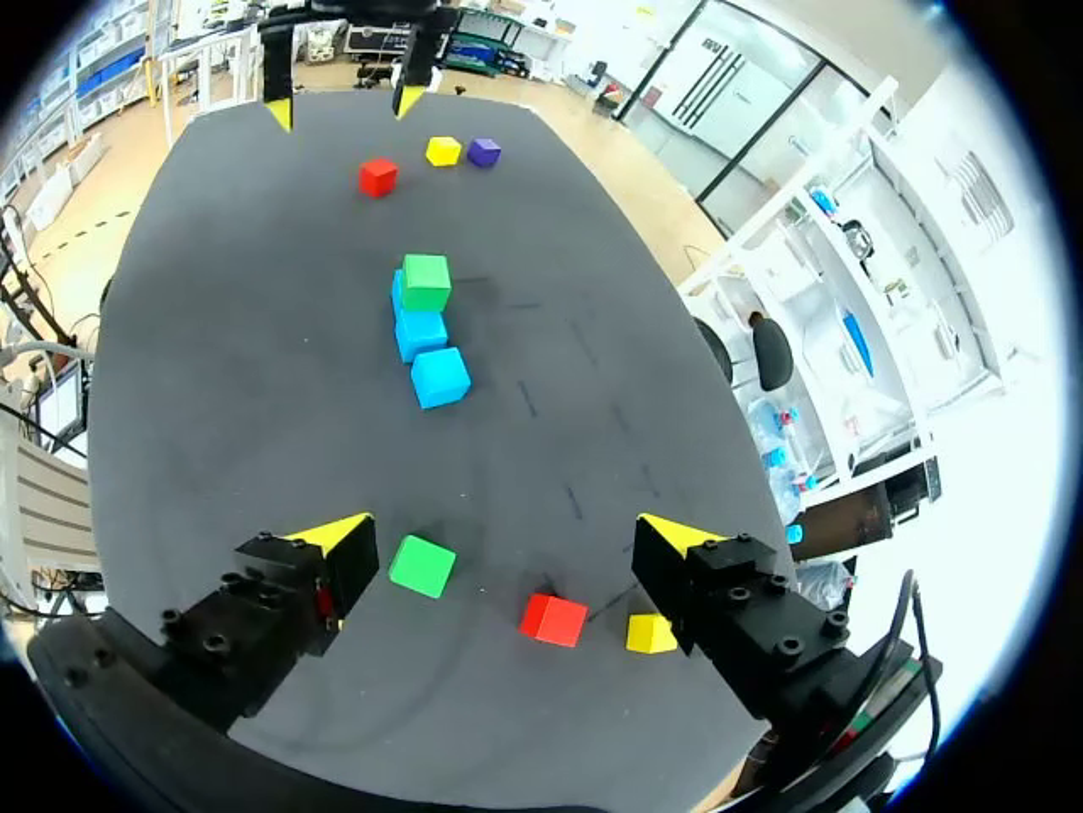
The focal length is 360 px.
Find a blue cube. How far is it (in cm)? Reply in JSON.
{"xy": [442, 380], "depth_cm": 23.2}
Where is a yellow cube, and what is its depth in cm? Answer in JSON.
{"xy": [648, 630], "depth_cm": 21.7}
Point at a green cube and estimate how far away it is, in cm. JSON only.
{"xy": [423, 563], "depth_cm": 18.0}
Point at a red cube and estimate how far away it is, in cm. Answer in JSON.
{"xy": [554, 619], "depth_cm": 19.2}
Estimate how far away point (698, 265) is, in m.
2.128
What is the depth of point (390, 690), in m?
0.159
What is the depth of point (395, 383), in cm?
24.9
